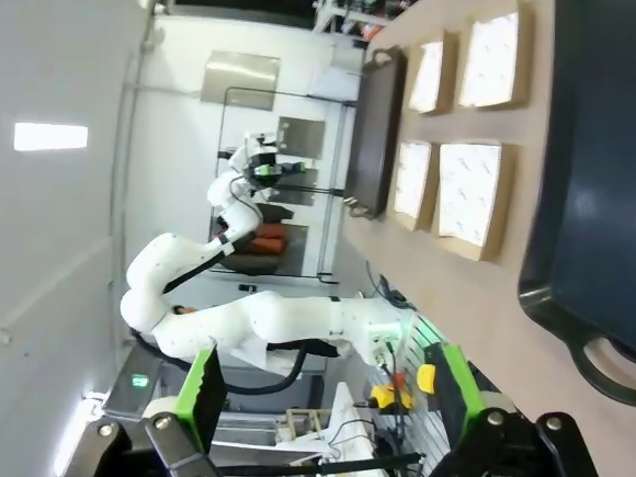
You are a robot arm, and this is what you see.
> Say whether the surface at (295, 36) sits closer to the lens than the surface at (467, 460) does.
Nope.
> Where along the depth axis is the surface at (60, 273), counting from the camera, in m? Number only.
2.68
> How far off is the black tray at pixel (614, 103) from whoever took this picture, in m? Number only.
0.27
